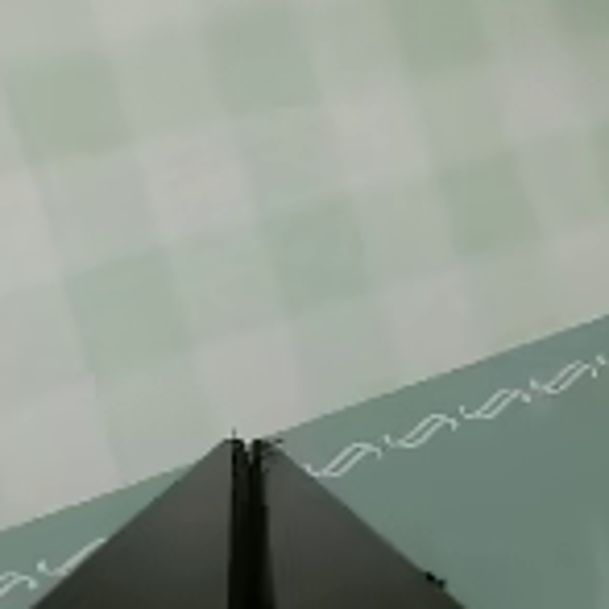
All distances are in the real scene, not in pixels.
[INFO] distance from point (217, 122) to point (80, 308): 8.8 cm
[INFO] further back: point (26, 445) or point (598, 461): point (598, 461)
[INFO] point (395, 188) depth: 40.1 cm
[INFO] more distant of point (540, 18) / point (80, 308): point (540, 18)
